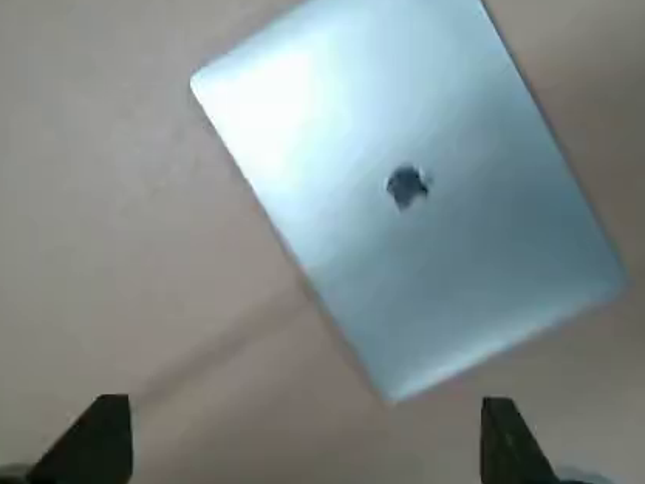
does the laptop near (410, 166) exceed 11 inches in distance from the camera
yep
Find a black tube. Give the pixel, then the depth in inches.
not in frame
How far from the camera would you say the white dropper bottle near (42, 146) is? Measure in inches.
no white dropper bottle in view
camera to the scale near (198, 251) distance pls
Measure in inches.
not found
